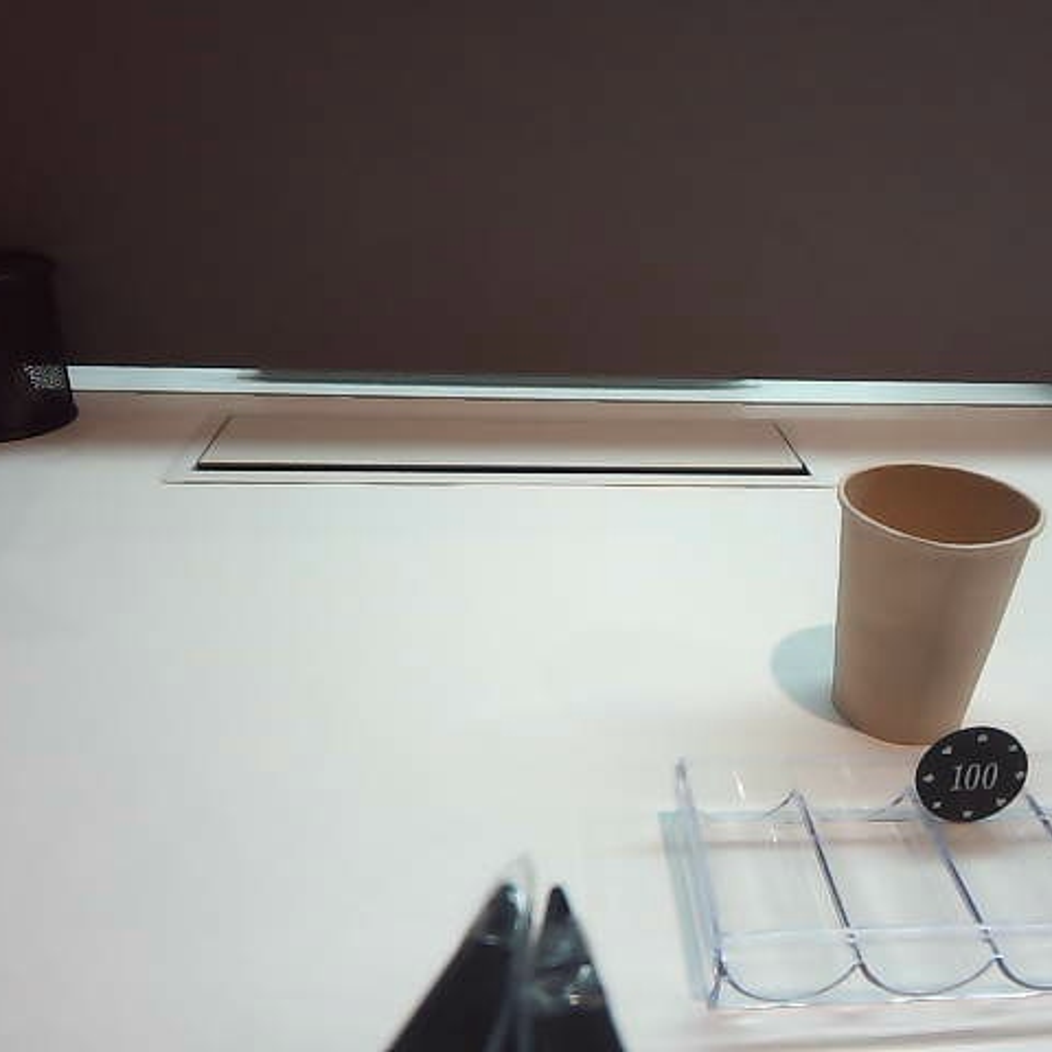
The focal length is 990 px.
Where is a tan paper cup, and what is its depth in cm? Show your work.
Location: (934, 546)
Edge pixels: (841, 601), (1005, 606)
Apparent size = √((1005 - 841)² + (606 - 601)²) = 164 px
True size ≈ 5.8 cm
Distance from the camera = focal length · true size / apparent size = 990 · 5.8 / 164 = 35.0 cm
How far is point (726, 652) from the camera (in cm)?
43.8
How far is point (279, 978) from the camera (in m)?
0.278
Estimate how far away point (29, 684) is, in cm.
39.1
